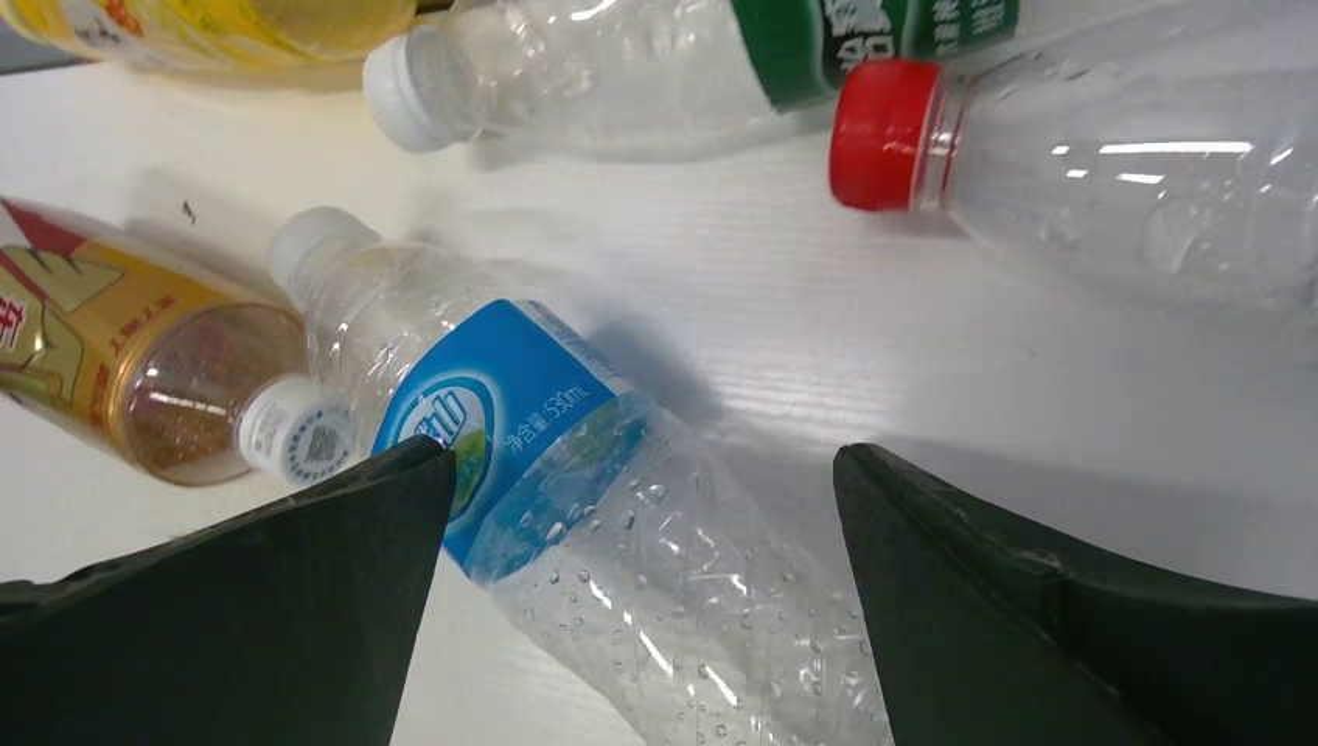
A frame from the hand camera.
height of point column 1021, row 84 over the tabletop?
0.04 m

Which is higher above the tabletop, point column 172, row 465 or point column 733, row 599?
Point column 172, row 465

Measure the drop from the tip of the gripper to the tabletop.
0.04 m

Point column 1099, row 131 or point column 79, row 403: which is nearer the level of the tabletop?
Point column 1099, row 131

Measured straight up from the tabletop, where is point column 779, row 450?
0.00 m

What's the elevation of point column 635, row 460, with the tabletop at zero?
0.04 m

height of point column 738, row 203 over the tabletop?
0.00 m

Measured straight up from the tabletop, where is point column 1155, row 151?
0.03 m

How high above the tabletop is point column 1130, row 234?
0.02 m

